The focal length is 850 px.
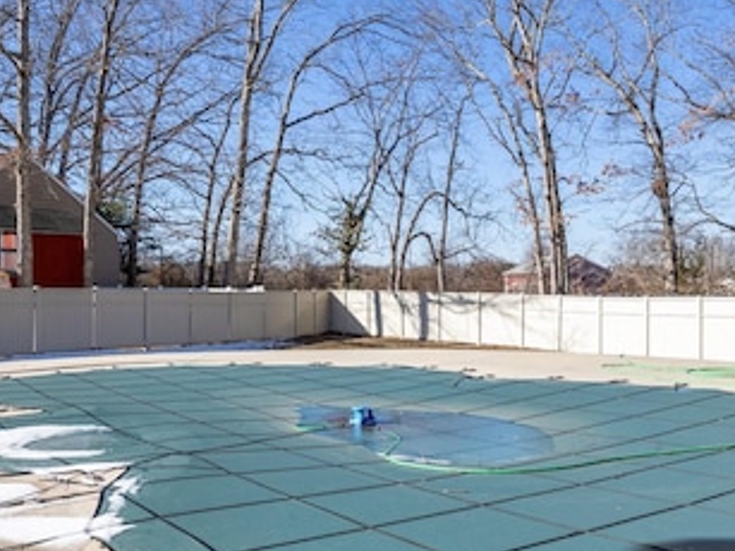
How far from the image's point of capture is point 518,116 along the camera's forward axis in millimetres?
24303

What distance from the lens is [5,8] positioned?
19274 millimetres

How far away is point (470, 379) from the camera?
12154 millimetres

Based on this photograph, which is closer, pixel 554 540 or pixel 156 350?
pixel 554 540

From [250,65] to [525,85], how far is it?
767 centimetres

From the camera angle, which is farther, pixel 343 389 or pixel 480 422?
pixel 343 389

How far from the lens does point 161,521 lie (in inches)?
180

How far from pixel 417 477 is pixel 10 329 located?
14.0 m

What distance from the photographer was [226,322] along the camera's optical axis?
21574mm

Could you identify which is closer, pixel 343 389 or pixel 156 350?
pixel 343 389

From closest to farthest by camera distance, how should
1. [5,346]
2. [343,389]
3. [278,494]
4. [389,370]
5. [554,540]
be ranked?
[554,540], [278,494], [343,389], [389,370], [5,346]

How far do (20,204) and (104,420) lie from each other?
12.4 metres

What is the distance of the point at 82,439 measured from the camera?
23.5 ft

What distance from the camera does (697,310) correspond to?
51.2ft

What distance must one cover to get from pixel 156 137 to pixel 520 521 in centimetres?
2026

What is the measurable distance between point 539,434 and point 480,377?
522 centimetres

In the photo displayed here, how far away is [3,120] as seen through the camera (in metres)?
18.5

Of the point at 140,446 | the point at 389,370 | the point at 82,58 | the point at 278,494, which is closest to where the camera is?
the point at 278,494

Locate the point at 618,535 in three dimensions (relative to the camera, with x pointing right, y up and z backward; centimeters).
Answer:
(128, -132, -416)

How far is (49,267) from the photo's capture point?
26.2 m

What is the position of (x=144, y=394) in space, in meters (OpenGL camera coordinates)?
(-2.64, -1.43, -10.50)

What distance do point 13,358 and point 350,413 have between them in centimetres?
1098

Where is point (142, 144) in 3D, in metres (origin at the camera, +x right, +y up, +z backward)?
(-5.81, 3.41, -23.05)
